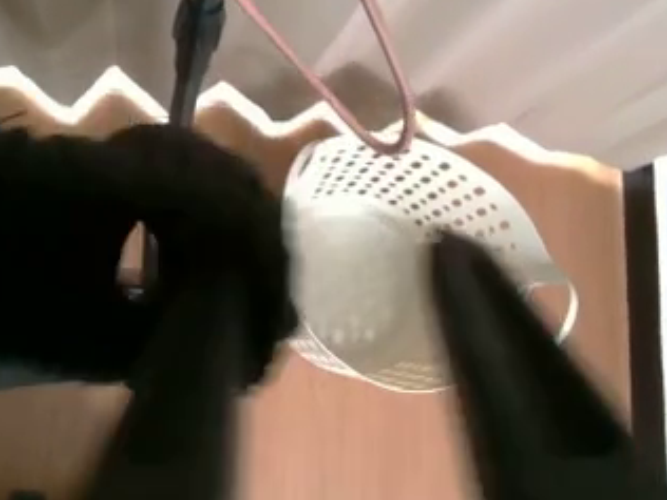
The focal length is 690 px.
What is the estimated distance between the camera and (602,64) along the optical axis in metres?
1.13

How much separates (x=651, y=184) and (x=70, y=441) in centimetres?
127.5

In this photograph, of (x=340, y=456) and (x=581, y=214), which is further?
(x=581, y=214)

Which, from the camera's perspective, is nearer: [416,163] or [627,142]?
[416,163]

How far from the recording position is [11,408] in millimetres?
1109

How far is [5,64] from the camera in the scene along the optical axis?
3.794 ft

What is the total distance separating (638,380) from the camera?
1469mm

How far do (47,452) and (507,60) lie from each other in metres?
0.99

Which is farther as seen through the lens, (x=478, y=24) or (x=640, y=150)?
(x=640, y=150)

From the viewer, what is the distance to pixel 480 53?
1.10 m

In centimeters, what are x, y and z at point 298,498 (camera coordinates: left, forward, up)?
(6.4, 121.3, -44.8)

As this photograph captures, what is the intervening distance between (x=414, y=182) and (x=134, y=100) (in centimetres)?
54.1

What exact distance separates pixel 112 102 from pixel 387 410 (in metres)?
0.77

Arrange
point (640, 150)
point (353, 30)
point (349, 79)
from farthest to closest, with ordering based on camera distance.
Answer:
point (640, 150) → point (349, 79) → point (353, 30)

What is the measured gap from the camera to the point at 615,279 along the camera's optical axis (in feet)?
5.05

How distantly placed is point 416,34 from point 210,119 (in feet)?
1.52

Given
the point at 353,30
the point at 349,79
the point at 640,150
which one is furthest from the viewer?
the point at 640,150

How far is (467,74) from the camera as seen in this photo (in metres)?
1.18

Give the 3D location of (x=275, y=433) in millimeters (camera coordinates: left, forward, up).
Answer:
(107, 1226, -333)

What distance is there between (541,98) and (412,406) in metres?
0.62

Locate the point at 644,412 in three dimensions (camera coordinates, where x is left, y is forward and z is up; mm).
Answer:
(-642, 1444, -339)

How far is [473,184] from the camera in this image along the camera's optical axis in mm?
1131

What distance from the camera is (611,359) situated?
4.887 ft
